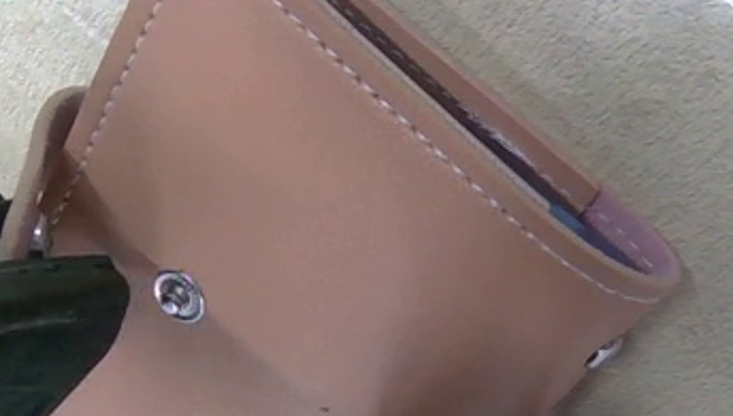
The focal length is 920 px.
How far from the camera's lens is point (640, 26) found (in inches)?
4.63

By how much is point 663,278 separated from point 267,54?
0.191 ft

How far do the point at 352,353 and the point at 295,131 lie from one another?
33mm

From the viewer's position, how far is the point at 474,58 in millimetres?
130

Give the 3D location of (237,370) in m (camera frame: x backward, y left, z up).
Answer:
(-0.144, 0.020, -0.025)

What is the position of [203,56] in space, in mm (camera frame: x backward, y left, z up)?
(-125, 20, 19)

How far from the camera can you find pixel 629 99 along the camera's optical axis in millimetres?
121

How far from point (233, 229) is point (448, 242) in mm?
32

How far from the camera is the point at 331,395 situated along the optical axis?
0.14 metres

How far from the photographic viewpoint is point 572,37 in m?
0.12

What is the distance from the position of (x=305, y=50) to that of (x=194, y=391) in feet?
0.20

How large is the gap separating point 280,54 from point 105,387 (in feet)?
0.23

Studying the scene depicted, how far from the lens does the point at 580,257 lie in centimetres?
11.3

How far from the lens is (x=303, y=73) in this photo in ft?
0.39

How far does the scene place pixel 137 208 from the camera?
13.9cm

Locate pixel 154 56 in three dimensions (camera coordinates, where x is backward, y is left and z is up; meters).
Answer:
(-0.128, 0.027, 0.019)

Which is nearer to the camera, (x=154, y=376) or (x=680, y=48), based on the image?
(x=680, y=48)

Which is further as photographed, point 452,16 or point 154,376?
point 154,376

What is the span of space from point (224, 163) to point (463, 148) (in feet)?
0.11

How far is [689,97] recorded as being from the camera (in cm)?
11.7
